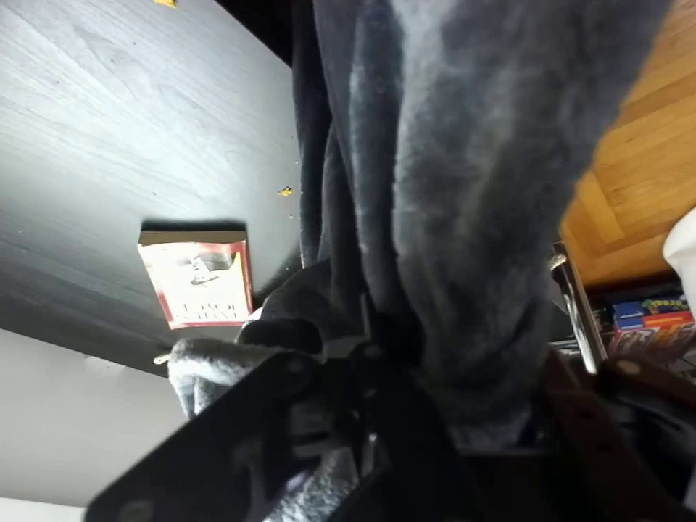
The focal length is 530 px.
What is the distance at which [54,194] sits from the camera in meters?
0.47

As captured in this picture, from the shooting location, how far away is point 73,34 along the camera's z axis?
0.35 meters

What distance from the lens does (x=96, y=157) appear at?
0.44 metres

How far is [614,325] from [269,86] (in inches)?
52.61

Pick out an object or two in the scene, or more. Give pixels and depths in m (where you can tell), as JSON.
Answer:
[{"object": "gray robe", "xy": [472, 145]}, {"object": "book", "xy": [196, 279], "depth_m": 0.562}]

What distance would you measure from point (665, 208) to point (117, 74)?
4.028ft

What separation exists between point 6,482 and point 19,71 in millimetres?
640

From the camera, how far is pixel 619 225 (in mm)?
1272

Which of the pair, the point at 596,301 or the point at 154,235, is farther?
the point at 596,301

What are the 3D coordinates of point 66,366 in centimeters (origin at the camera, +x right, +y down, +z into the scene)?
(-48.1, 18.0, 88.6)

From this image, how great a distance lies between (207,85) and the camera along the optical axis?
0.39 metres

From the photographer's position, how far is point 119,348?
2.376 ft

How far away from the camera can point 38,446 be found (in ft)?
2.62

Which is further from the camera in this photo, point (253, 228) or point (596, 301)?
point (596, 301)

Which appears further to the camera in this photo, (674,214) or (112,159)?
(674,214)

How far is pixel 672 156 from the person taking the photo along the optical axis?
3.600 ft

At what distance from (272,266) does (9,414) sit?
52.5cm

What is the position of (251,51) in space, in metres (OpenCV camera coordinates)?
(-0.067, -0.146, 0.367)
